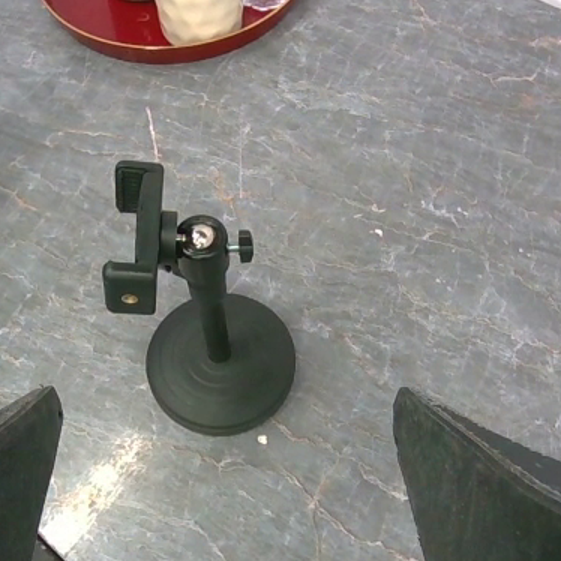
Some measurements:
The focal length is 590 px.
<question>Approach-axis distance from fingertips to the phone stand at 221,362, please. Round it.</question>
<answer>18 centimeters</answer>
